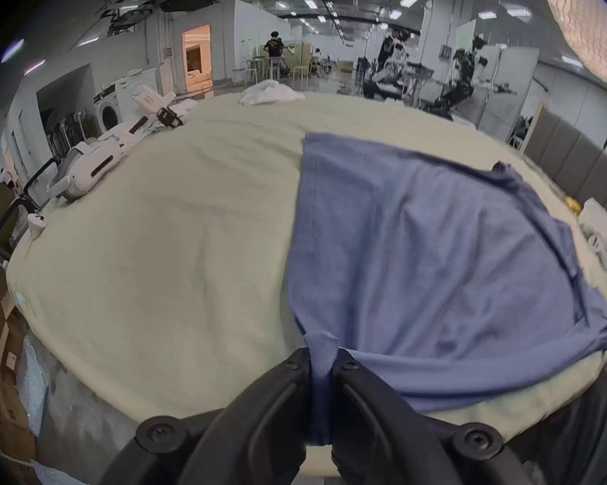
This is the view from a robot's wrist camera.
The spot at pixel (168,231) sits 22.2 cm from the camera.
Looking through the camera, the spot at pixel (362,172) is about 28.7 cm away.
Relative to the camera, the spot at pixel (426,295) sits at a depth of 15.8 cm.
